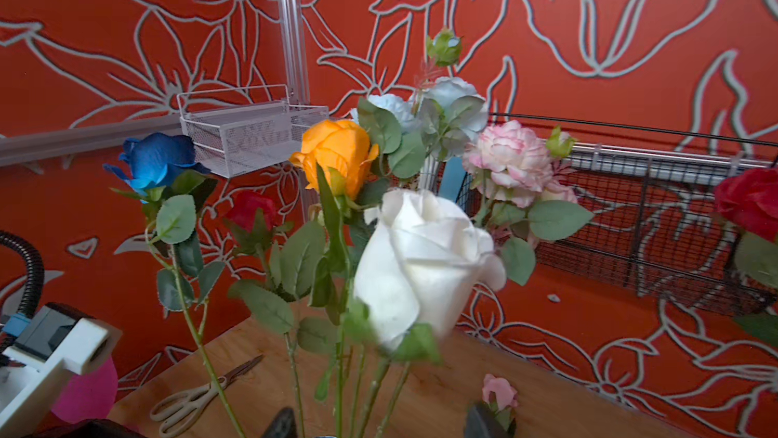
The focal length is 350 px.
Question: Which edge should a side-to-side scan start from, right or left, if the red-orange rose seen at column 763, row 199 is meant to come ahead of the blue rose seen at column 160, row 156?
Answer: right

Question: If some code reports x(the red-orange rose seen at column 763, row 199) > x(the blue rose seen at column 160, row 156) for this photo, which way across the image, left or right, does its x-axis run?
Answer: right

